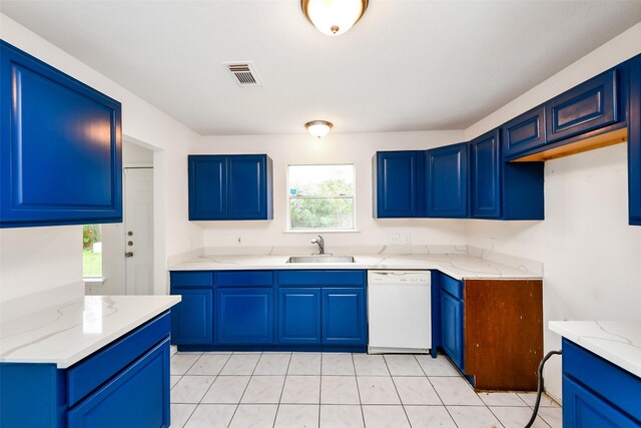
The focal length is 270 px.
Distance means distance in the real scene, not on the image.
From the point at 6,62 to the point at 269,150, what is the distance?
7.80ft

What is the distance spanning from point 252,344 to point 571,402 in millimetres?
2403

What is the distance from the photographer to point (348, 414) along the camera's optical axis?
6.12ft

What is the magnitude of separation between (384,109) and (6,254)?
9.23 ft

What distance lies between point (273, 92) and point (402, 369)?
2671mm

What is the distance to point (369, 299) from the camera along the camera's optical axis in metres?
2.65

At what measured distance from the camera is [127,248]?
10.9ft

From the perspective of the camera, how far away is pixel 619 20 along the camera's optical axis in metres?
1.41

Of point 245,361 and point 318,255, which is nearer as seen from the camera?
point 245,361

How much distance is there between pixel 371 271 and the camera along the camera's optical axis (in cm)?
266

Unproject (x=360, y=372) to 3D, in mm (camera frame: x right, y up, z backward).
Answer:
(352, -1409, -2361)

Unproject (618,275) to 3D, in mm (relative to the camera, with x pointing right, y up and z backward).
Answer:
(1743, -357, -1551)

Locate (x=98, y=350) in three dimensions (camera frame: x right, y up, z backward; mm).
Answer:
(-967, -593, -1155)

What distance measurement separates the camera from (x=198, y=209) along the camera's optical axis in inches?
118

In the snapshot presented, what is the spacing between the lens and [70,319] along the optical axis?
1346 millimetres

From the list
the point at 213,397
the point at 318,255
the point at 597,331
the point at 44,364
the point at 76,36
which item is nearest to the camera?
the point at 44,364

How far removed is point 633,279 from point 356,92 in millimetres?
2122

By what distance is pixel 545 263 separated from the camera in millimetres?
2049

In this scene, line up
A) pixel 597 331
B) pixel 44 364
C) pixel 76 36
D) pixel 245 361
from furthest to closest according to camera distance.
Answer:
pixel 245 361
pixel 76 36
pixel 597 331
pixel 44 364

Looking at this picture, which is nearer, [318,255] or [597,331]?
[597,331]

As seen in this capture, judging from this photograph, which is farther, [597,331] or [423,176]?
[423,176]

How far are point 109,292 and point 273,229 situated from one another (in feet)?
7.27

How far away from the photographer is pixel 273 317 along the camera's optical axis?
2.68 m
